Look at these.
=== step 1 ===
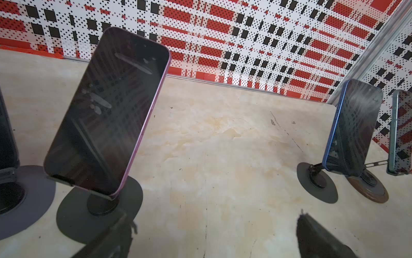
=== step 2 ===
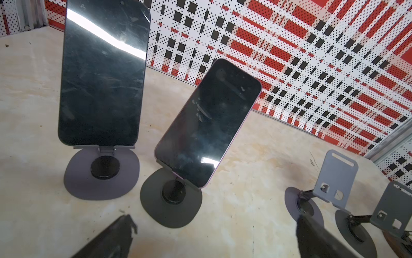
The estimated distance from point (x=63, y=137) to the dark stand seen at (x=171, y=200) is 137 mm.
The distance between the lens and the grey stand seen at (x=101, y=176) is 227 mm.
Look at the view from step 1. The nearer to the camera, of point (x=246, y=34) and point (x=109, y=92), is point (x=109, y=92).
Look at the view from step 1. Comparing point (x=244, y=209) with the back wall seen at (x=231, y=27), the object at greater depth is the back wall seen at (x=231, y=27).
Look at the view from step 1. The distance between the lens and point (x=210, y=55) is 538 mm.
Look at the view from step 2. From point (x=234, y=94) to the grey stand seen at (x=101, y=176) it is 194 mm.
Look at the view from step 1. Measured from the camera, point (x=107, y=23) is 439 mm away.
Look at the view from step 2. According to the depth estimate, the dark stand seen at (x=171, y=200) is 237 mm from the camera.
